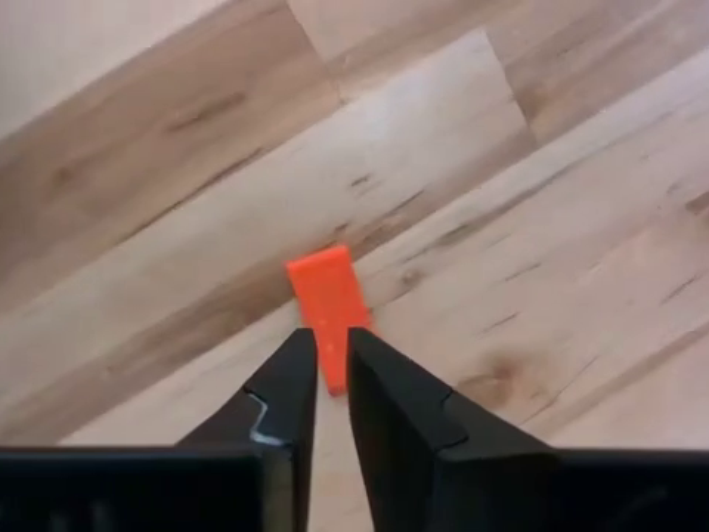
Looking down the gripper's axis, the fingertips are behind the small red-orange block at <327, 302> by 4.9 centimeters.
